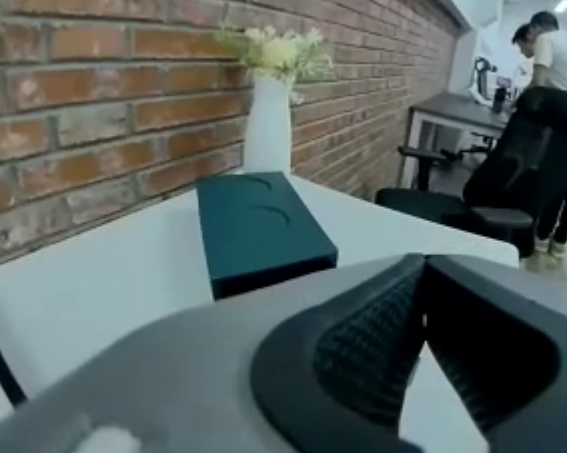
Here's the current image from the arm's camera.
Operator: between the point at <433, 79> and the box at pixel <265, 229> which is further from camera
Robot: As for the point at <433, 79> and the box at pixel <265, 229>, the farther away is the point at <433, 79>.
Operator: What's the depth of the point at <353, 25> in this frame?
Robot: Seen from the camera, the point at <353, 25> lies at a depth of 82.2 centimetres.
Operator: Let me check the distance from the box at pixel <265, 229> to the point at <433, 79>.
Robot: The straight-line distance between the box at pixel <265, 229> and the point at <433, 79> is 208.8 centimetres.
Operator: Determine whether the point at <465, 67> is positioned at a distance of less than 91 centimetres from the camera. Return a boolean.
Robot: false
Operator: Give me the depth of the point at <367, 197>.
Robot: From where the picture was taken, the point at <367, 197> is about 149.7 centimetres away.
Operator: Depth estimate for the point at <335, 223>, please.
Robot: The distance between the lens and the point at <335, 223> is 56.6 centimetres.
